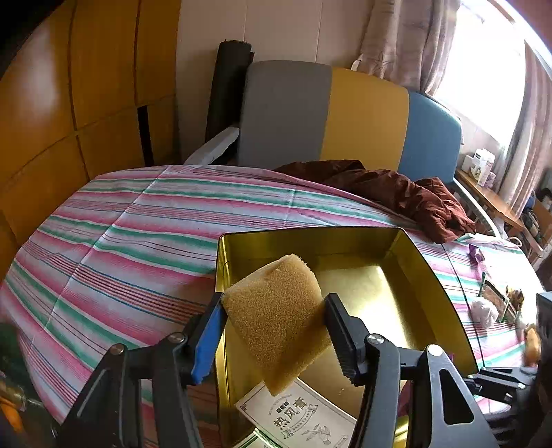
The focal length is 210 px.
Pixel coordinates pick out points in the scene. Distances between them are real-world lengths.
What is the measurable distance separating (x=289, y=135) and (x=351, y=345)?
92.8 centimetres

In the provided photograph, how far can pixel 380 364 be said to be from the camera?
0.192ft

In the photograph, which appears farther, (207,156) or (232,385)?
(207,156)

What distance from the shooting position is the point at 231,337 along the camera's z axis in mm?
213

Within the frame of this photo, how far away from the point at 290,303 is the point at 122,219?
395mm

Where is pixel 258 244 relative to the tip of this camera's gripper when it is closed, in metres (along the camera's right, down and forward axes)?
(-0.021, -0.031, 0.147)

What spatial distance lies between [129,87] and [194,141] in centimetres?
63.6

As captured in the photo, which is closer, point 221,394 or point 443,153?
point 221,394

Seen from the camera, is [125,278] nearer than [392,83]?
Yes

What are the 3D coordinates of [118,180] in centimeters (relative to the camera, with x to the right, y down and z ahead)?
(-43.8, -17.2, 45.7)

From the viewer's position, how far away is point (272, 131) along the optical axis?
852 mm

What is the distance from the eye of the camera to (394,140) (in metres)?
0.775

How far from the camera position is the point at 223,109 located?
34.35 inches

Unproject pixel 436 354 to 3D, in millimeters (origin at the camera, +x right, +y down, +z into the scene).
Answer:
(65, 45, 57)

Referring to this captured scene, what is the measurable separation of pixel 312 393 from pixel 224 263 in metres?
0.179

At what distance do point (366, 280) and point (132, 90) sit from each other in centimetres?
113.3

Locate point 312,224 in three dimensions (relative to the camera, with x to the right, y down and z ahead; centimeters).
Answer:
(6.6, -3.0, 36.8)

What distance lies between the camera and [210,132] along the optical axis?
3.151 ft

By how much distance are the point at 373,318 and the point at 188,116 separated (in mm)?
1407

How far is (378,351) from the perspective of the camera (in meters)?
0.066

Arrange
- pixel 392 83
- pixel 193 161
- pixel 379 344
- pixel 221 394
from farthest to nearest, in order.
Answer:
1. pixel 392 83
2. pixel 193 161
3. pixel 221 394
4. pixel 379 344

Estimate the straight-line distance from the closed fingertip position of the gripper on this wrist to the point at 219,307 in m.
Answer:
0.039

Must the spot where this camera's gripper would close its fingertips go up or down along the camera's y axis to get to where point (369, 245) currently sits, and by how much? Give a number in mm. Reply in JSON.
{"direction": "up", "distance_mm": 28}

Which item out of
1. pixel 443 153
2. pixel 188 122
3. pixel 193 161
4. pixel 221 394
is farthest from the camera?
pixel 188 122

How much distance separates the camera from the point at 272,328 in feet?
0.345

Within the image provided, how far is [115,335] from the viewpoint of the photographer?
0.618ft

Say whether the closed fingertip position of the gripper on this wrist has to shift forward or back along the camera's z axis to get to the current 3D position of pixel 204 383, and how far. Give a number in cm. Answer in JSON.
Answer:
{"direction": "forward", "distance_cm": 4.1}
